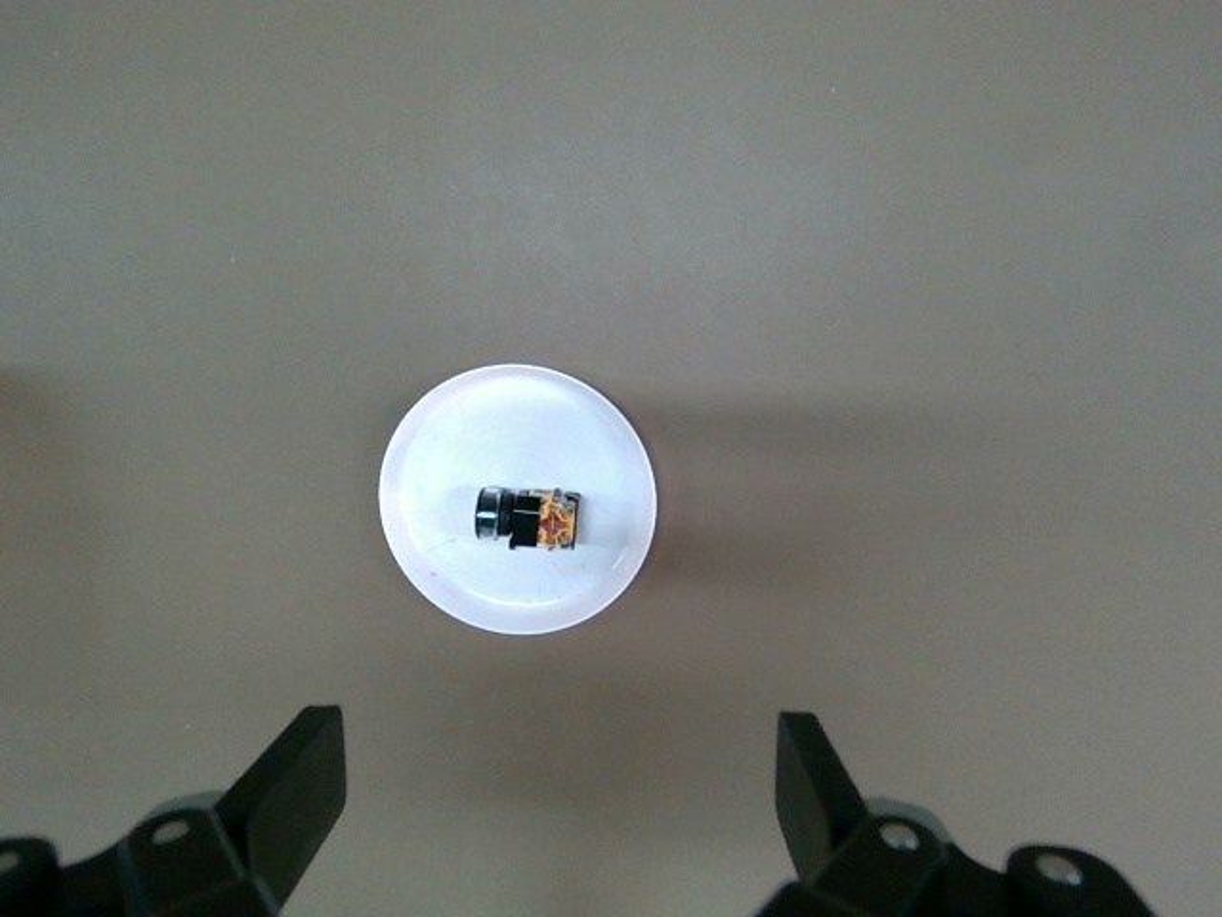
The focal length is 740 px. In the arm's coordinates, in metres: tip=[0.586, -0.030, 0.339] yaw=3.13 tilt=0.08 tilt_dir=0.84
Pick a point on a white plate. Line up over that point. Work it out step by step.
White plate: pixel (516, 428)
Going straight down, the gripper lands at: (621, 463)
Gap right in the picture: about -0.070 m
Gap up in the picture: about 0.023 m
Picture right, in the arm's axes = (cos(yaw), sin(yaw)) = (cos(3.13), sin(3.13)) = (-1.000, 0.012)
Picture up, in the arm's axes = (-sin(yaw), cos(yaw)) = (-0.012, -1.000)
Move = gap right * picture right + gap up * picture up = -0.070 * (-1.000, 0.012) + 0.023 * (-0.012, -1.000) = (0.070, -0.024) m
Target = tip + move = (0.586, -0.030) + (0.070, -0.024) = (0.656, -0.054) m
Distance to move = sqrt(0.070^2 + (-0.024)^2) = 0.074 m
Already lined up (within 0.02 m)? 0.074 >= 0.02, so no
